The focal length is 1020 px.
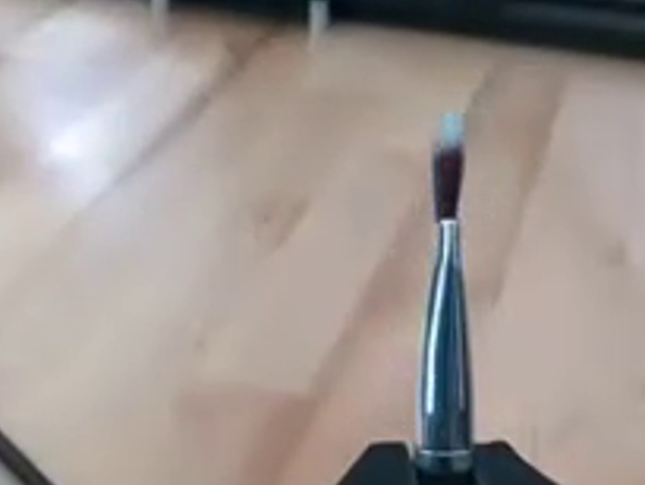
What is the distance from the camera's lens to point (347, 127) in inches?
20.62

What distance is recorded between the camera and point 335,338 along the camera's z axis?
0.37 m

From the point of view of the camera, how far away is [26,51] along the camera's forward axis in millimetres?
604

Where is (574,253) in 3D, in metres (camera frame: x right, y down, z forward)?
(0.106, 0.005, 0.425)

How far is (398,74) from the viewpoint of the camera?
585 mm

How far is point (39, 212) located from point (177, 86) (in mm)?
146

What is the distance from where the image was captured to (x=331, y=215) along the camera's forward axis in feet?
1.47

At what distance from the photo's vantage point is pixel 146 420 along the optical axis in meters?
0.33

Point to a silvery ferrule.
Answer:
(442, 344)

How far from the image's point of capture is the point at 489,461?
0.318 feet

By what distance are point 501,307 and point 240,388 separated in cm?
10.9

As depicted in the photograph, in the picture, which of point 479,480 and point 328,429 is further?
point 328,429

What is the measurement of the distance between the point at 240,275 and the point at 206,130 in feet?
0.44

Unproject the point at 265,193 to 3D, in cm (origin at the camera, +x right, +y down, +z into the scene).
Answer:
(-2.5, -2.1, 46.4)

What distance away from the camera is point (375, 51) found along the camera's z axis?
0.61m

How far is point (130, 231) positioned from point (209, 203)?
0.04 meters

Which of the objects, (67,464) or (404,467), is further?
(67,464)

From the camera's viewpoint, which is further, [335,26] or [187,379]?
[335,26]
